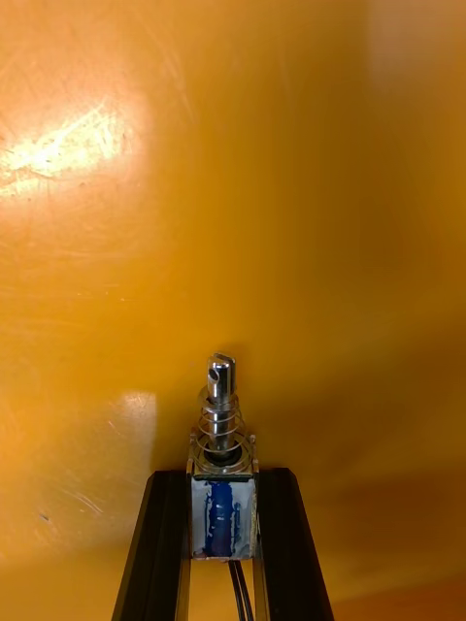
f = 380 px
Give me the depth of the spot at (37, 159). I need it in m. ~0.067 meters
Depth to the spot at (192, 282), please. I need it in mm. ~79 millimeters
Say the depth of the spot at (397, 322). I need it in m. ~0.085 meters
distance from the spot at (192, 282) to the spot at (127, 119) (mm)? ~32 millimeters
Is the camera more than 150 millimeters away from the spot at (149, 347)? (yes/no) no
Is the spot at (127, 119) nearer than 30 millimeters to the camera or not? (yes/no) no
